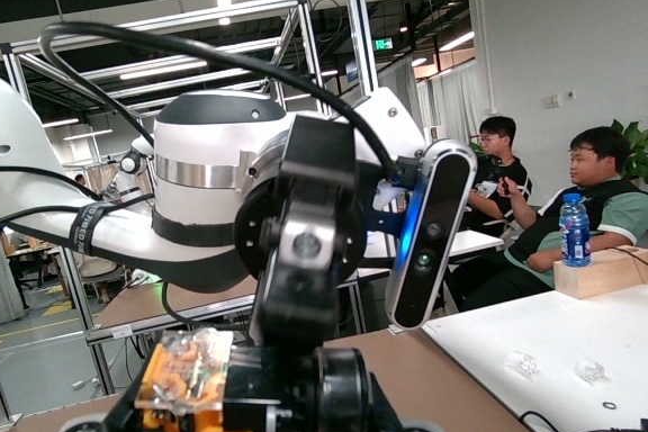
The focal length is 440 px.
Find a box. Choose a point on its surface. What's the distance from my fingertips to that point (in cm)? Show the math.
Where the fingertips would meet: at (262, 389), depth ≈ 16.4 cm
Box: at (611, 271), depth ≈ 127.8 cm
Forward = object depth - fingertip depth = 127.8 - 16.4 = 111.4 cm
Right of the fingertips ≈ 96.1 cm
Down from the fingertips ≈ 6.0 cm
Distance = √(forward² + right² + down²) = √(111.4² + 96.1² + 6.0²) = 147.2 cm
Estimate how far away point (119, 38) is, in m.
0.21
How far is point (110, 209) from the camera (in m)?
0.39
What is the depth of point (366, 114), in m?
0.27
